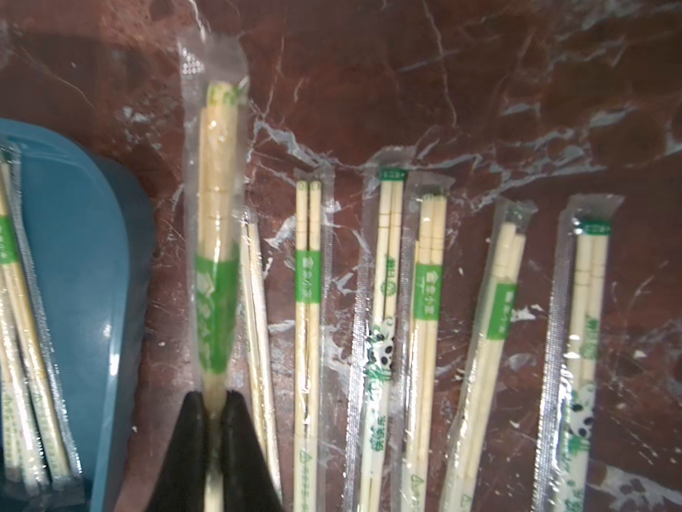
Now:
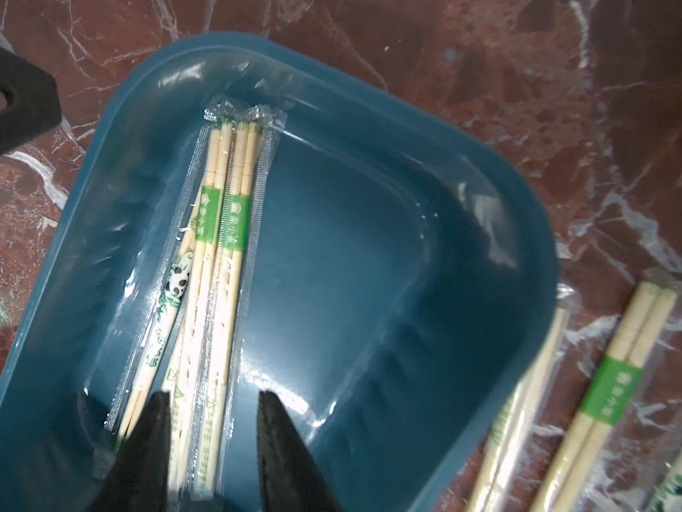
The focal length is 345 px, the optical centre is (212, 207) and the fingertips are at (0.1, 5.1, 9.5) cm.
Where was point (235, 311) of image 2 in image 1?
[33, 313]
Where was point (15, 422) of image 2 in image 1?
out of view
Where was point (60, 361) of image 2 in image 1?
out of view
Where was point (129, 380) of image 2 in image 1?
out of view
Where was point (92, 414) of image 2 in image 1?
out of view
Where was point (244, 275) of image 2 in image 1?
[28, 281]
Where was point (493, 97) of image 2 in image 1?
[155, 76]
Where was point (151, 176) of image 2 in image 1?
out of view
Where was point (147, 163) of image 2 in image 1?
out of view
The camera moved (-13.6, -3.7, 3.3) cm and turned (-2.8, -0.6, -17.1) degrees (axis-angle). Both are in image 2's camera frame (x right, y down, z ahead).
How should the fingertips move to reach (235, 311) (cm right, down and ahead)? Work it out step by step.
Same point in image 1: (33, 313)
Lens distortion: small
Corrected for the turn = (33, 313) rotated by (2.8, 0.6, 17.1) degrees = (19, 239)
Parallax in x = 19 - 235 = -216 px
Pixels from centre = 19 - 212 = -193 px
Depth = (focal length * move right - pixels from centre * move ahead) / parallax = (345 * (-13.6) - (-193) * 3.3) / (-216) = (-4692 - (-636.9)) / (-216) = -4055.1 / (-216) = 18.8 cm
Right of the camera: about 1.3 cm
Down from the camera: about 5.3 cm
From the fingertips = (right, down, depth) - fingertips = (1.3, 5.3, 18.8) - (0.1, 5.1, 9.5) = (1.2, 0.2, 9.3) cm
Would the fingertips close on that exact spot? no
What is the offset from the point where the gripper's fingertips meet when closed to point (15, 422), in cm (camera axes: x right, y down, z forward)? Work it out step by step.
Same point in image 1: out of view, so can't triangulate
Estimated depth: about 17.2 cm
Right of the camera: about -9.9 cm
Down from the camera: about 10.0 cm
From the fingertips = (right, down, depth) - fingertips = (-9.9, 10.0, 17.2) - (0.1, 5.1, 9.5) = (-10.0, 4.9, 7.7) cm
Would the fingertips close on that exact spot? no
